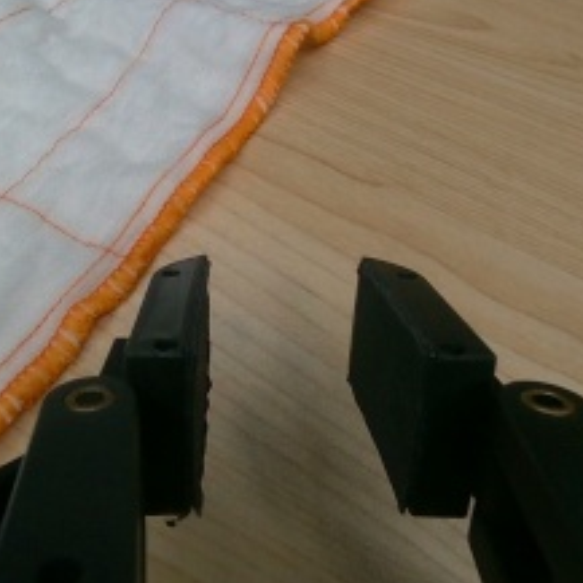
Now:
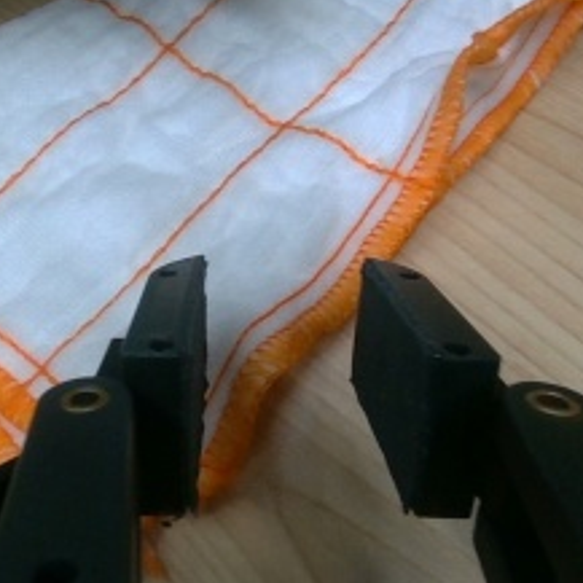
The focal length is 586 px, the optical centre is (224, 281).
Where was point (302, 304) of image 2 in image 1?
[32, 363]
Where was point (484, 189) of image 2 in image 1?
[222, 217]
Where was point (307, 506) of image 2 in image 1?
hidden
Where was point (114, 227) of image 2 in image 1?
out of view
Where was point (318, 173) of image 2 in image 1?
[51, 222]
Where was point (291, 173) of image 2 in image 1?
[23, 226]
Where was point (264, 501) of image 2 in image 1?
out of view
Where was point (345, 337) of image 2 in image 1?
hidden
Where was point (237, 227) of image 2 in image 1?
out of view
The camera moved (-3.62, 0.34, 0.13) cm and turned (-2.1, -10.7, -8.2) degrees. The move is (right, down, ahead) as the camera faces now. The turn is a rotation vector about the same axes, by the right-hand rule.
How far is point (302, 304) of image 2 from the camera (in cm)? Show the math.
Same point in image 1: (32, 363)
Lens distortion: small
Without the rotation = (32, 363) rotated by (2.1, 10.7, 8.2) degrees = (140, 319)
Shift in x = 140 − 302 = -162 px
Pixels from centre = 140 − 224 = -84 px
Depth = (focal length × move right − pixels from centre × move ahead) / shift = (586 × (-3.62) − (-84) × 0.13) / (-162) = (-2121.32 − (-10.92)) / (-162) = -2110.4 / (-162) = 13.0 cm
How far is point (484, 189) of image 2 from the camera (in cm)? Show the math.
Same point in image 1: (222, 217)
Lens distortion: small
Without the rotation = (222, 217) rotated by (2.1, 10.7, 8.2) degrees = (344, 202)
Shift in x = 344 − 484 = -140 px
Pixels from centre = 344 − 224 = 120 px
Depth = (focal length × move right − pixels from centre × move ahead) / shift = (586 × (-3.62) − 120 × 0.13) / (-140) = (-2121.32 − 15.6) / (-140) = -2136.92 / (-140) = 15.3 cm
